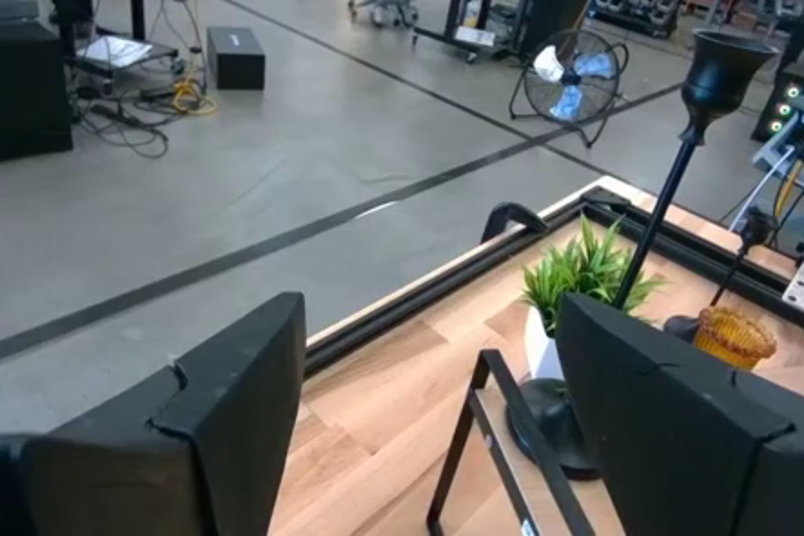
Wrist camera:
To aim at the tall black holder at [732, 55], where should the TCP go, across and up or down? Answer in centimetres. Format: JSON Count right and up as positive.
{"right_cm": 23.2, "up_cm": 2.2}
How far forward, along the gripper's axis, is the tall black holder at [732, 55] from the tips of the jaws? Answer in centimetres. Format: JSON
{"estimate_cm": 32.1}
